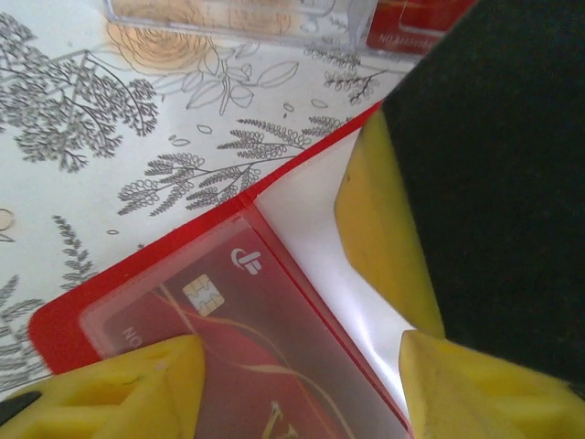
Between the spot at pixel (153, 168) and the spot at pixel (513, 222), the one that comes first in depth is the spot at pixel (513, 222).
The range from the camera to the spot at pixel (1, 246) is 11.0 centimetres.
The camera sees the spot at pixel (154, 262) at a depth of 11.0 centimetres.
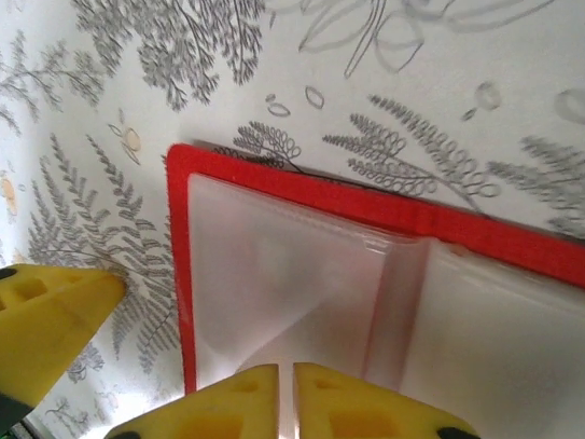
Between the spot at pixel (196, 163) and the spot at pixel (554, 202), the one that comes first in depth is the spot at pixel (554, 202).
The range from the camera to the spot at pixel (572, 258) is 6.8 centimetres.
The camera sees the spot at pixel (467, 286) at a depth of 7.6 centimetres.
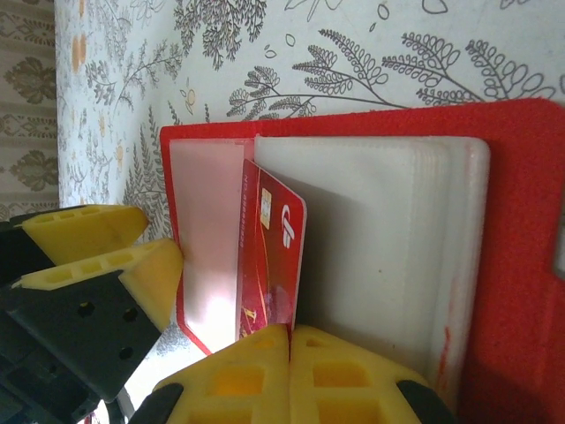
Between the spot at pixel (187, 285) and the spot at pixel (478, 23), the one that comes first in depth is the spot at pixel (478, 23).
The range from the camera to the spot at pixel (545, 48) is 6.0 centimetres.
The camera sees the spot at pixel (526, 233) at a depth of 6.0 centimetres.
